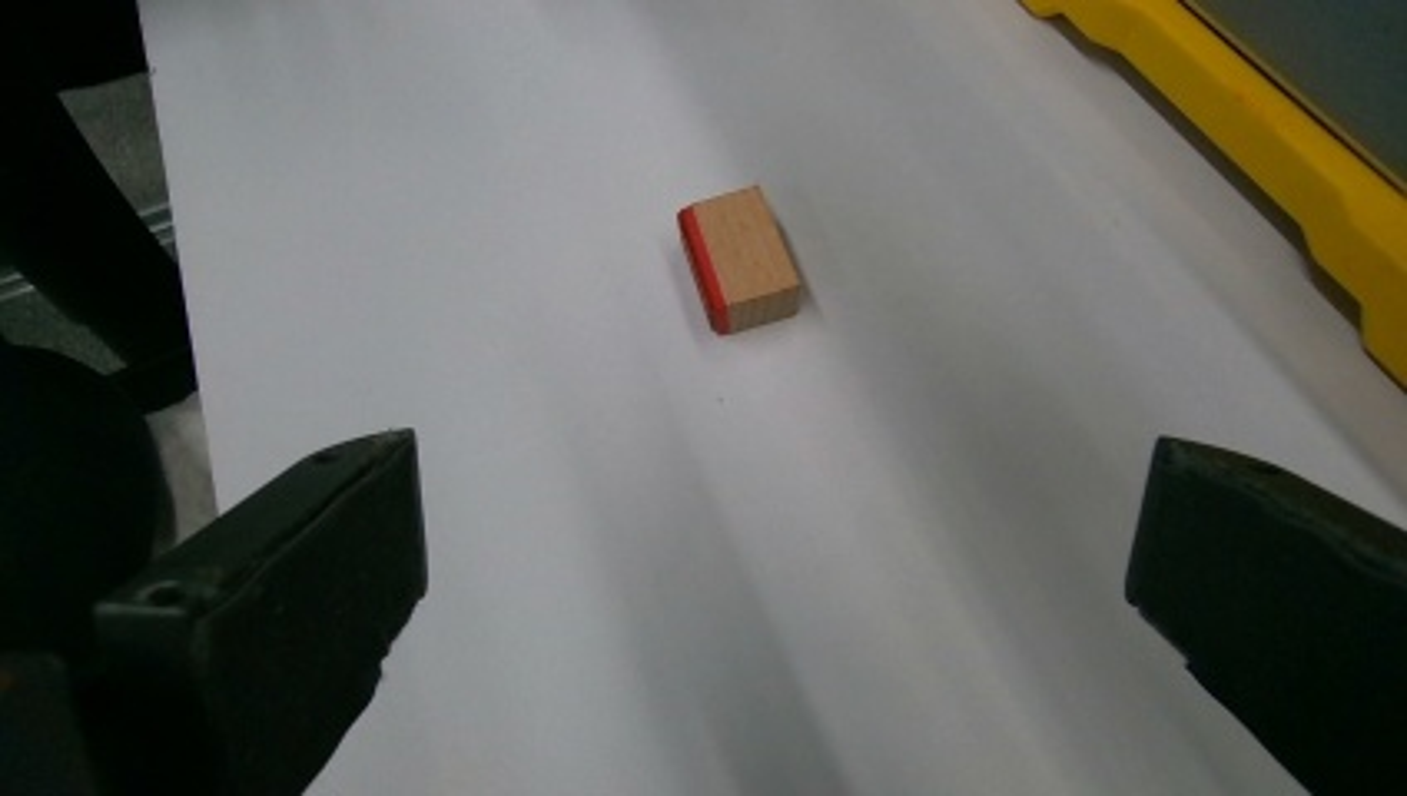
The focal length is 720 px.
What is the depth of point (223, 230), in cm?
22.5
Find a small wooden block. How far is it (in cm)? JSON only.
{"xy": [741, 260], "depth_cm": 19.2}
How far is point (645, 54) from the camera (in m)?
0.247
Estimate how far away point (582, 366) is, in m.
0.198
